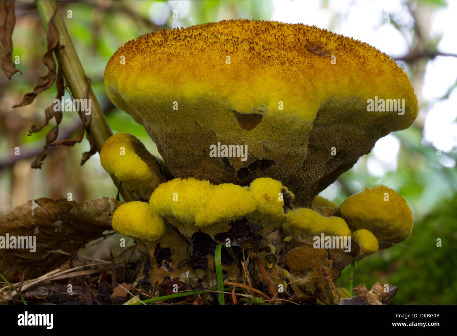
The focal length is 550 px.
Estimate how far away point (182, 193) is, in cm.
24.4
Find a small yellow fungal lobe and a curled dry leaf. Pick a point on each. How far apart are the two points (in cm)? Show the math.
Small yellow fungal lobe: pixel (202, 201), depth ≈ 24.2 cm
Curled dry leaf: pixel (47, 62), depth ≈ 32.5 cm
Difference across the image ≈ 12.4 cm
Depth difference = 32.5 - 24.2 = 8.3 cm
Total distance = sqrt(difference across the image^2 + depth difference^2) = sqrt(12.4^2 + 8.3^2) = 14.9 cm
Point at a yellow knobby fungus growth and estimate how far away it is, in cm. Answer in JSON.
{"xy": [222, 205], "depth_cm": 24.0}
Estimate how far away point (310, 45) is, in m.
0.261
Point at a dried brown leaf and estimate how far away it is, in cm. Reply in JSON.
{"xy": [47, 118], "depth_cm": 32.7}
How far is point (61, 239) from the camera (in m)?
0.312
